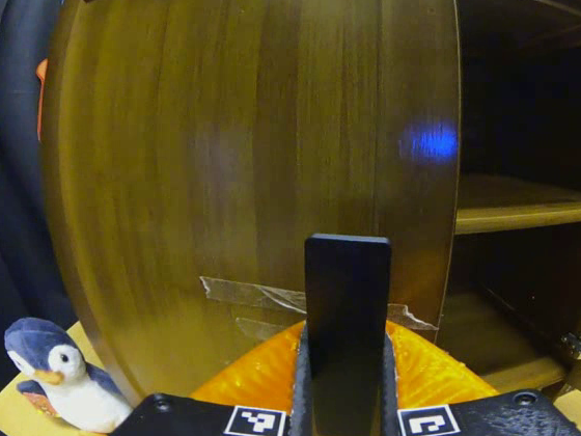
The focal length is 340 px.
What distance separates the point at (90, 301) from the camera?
~23.0 centimeters
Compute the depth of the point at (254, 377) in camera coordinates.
~10.8 centimeters
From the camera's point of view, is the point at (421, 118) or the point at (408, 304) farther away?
The point at (408, 304)
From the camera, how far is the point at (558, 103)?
~28.5 centimeters
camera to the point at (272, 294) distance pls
~18.6 centimeters
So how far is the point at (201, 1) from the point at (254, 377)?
~20.3 centimeters
